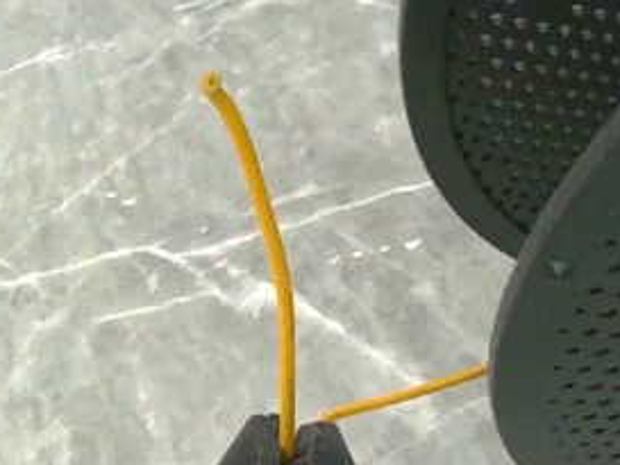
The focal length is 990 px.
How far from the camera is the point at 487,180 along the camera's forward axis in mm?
186

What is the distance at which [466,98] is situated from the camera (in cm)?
17.3

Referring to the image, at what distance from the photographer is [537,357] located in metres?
0.135

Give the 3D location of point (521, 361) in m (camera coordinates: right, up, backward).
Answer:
(0.029, -0.018, -0.136)

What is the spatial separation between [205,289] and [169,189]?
59 mm

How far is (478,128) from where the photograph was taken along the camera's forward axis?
17.7cm

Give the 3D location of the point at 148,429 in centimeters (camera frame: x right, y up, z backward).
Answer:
(-5.9, -7.3, -35.8)

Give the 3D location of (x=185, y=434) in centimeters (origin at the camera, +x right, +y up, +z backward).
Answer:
(-4.5, -7.3, -34.9)

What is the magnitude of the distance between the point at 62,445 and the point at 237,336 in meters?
0.085

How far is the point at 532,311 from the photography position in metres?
0.127

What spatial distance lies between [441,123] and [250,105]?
24.8 centimetres

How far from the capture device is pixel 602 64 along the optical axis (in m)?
0.170

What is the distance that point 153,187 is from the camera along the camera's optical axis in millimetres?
424

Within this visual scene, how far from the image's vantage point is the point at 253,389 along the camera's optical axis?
1.126ft

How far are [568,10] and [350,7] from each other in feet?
0.847

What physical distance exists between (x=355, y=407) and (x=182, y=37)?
22.2cm

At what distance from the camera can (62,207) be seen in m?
0.451
